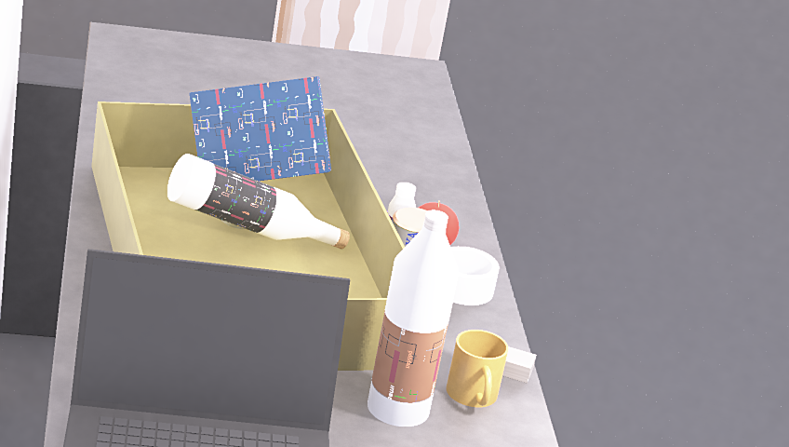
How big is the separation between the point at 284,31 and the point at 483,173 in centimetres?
90.5

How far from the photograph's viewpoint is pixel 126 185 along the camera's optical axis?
9.792ft

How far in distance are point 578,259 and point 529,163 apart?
0.552 meters

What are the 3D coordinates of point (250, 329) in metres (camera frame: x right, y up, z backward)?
(-0.191, -0.140, -2.424)

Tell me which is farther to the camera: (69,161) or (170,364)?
(69,161)

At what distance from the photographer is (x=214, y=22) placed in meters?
5.972

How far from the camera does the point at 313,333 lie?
2.434 meters

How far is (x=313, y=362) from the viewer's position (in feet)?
8.015

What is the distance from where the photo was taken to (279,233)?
2833 mm

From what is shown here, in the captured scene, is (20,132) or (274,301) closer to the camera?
(274,301)

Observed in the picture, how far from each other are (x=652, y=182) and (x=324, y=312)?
3.169m

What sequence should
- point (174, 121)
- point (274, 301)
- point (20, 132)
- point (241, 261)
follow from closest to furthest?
point (274, 301) → point (241, 261) → point (174, 121) → point (20, 132)

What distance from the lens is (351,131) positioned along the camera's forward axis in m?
3.302

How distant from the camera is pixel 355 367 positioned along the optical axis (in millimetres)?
2625

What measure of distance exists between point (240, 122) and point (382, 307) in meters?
0.472

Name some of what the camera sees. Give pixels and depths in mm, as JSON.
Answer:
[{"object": "mug", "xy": [476, 368], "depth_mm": 2564}, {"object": "box", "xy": [263, 128], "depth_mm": 2889}]

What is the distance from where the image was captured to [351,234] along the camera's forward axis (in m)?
2.967

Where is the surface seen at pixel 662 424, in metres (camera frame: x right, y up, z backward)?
(0.638, -0.476, -4.341)
